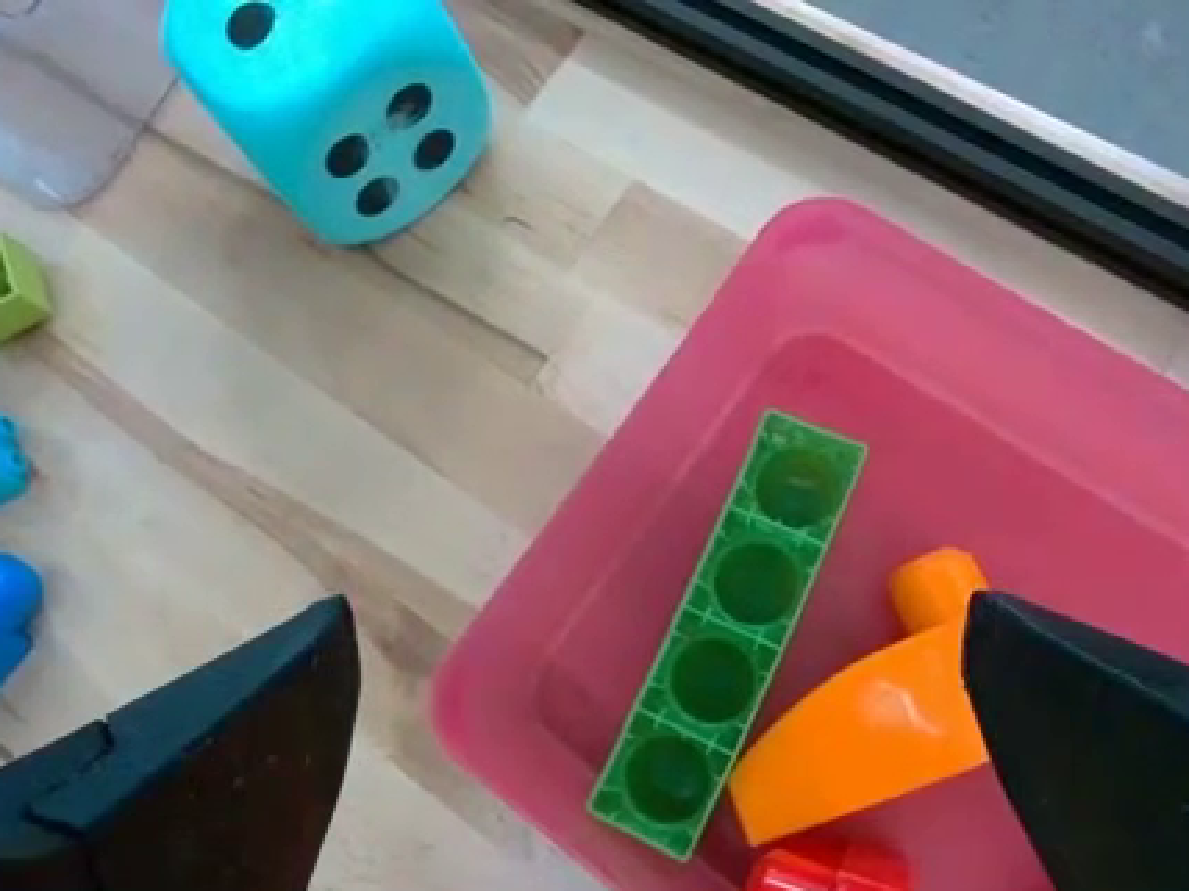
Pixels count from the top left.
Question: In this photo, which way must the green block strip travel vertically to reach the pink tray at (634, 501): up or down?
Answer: up

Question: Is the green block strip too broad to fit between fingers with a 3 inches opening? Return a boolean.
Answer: false

